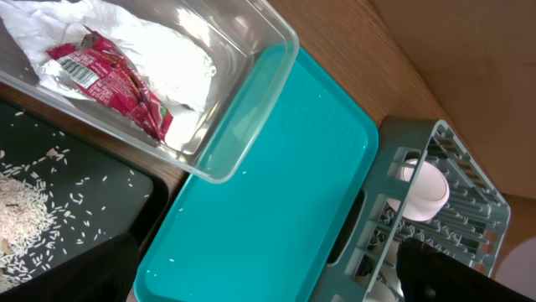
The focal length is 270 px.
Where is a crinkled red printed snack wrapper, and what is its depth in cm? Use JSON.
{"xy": [99, 68], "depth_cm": 24.6}
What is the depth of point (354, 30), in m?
0.484
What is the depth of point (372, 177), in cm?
51.5
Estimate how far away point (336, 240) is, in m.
0.499
